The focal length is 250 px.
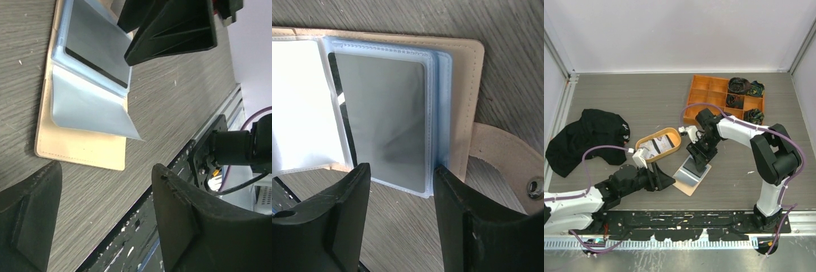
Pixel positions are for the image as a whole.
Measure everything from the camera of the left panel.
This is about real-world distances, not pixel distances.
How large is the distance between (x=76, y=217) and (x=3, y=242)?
0.147 m

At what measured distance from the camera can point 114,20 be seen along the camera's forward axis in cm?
24.9

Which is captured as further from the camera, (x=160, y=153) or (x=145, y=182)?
(x=160, y=153)

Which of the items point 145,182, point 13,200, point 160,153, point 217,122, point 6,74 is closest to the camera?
point 13,200

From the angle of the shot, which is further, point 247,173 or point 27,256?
point 247,173

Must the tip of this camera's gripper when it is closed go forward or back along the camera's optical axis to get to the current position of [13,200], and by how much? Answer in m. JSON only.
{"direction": "back", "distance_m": 0.068}

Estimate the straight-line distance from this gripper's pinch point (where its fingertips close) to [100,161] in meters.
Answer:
0.080

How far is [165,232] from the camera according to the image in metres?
0.111

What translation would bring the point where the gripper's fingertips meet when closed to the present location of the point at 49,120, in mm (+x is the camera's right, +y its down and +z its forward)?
(-47, -31, 31)

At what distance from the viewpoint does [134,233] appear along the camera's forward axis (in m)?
0.272

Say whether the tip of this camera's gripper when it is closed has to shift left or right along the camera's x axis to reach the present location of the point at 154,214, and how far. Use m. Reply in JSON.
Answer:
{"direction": "right", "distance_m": 0.040}

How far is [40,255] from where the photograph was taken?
98 millimetres

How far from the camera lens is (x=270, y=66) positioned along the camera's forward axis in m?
0.635

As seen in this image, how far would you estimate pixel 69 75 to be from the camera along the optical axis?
0.197 meters

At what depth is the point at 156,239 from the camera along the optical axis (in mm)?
310

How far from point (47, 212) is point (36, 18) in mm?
148

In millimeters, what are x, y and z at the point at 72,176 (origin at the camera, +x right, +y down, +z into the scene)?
(-54, 34, 202)

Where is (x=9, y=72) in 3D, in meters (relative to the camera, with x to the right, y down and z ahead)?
(-0.087, -0.044, 0.160)

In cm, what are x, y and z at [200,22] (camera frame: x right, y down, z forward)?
(5.0, -8.9, 19.8)

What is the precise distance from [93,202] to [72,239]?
37 mm

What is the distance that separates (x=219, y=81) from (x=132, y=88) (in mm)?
333

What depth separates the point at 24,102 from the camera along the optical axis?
168 millimetres

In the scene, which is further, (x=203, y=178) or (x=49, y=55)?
(x=203, y=178)

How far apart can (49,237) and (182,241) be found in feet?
0.211

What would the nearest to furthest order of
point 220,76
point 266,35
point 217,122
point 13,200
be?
point 13,200 < point 217,122 < point 220,76 < point 266,35

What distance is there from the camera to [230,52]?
64.2 centimetres

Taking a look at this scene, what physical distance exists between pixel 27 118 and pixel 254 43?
62.1 centimetres
